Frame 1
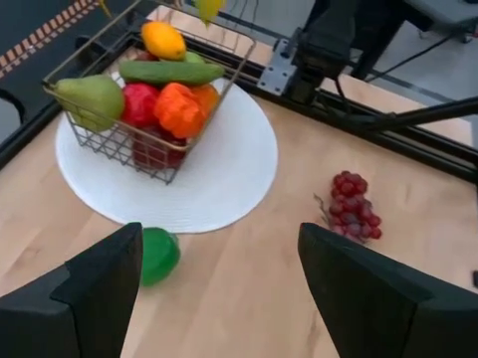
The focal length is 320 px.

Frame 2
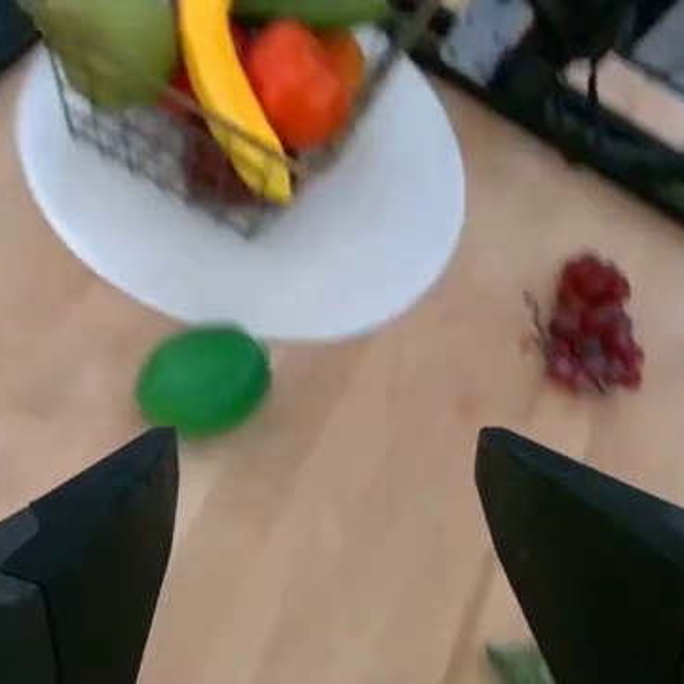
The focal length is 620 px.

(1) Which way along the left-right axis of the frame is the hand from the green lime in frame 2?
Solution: Right.
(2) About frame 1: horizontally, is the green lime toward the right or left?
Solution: Left.
